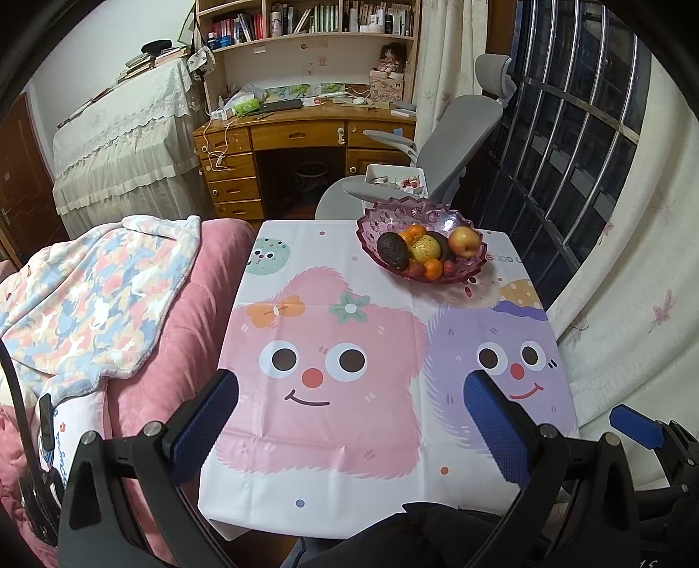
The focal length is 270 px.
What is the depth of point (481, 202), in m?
1.029
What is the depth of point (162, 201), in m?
1.268
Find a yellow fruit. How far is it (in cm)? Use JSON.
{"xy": [425, 247], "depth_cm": 49.8}
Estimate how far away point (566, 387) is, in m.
0.376
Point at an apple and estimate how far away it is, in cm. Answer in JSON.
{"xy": [465, 241], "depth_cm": 48.2}
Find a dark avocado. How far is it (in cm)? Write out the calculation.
Pixel: (392, 250)
Edges: (379, 237), (407, 265)
Span in pixels = √((407 − 379)² + (265 − 237)²) = 40 px
Real span ≈ 7.3 cm
Depth = focal length × real span / span in pixels = 270 × 7.3 / 40 = 49.3 cm
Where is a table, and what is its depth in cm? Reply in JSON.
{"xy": [331, 489], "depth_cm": 30.3}
